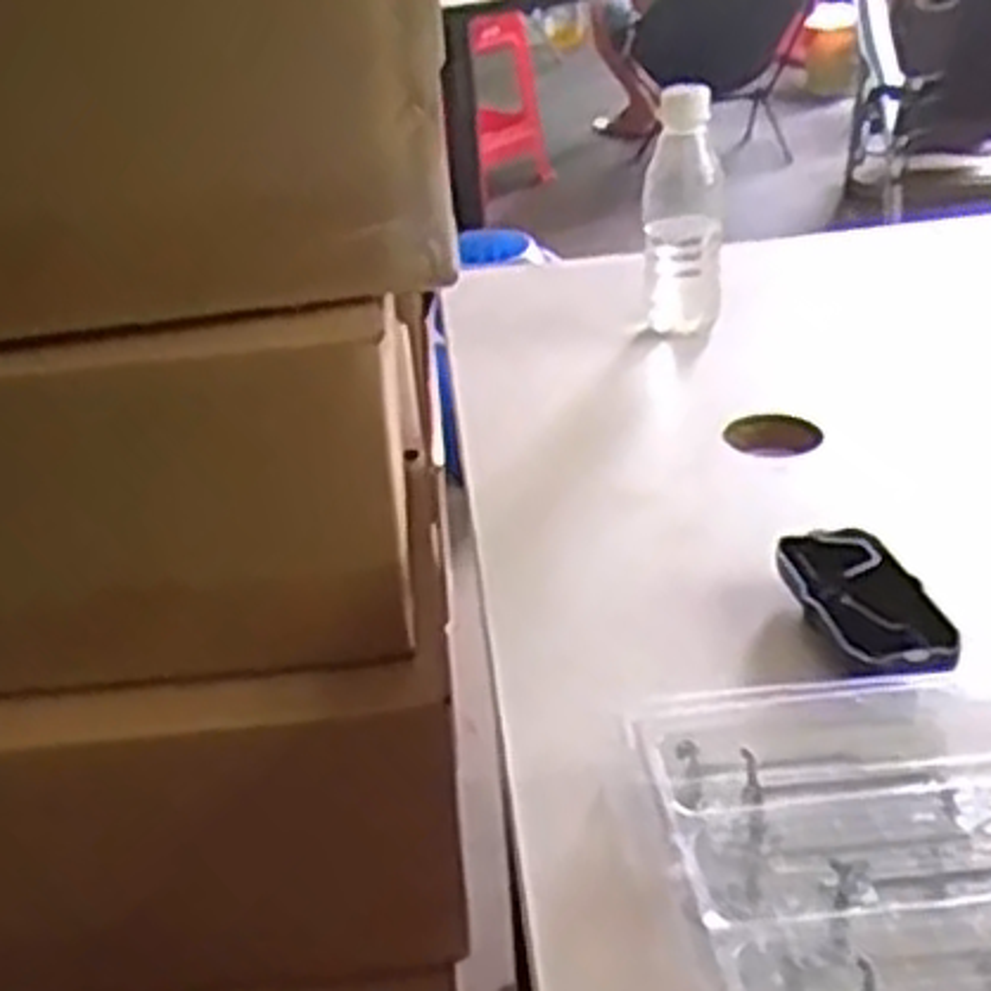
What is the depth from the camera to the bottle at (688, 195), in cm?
92.3
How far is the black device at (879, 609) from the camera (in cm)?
62.8
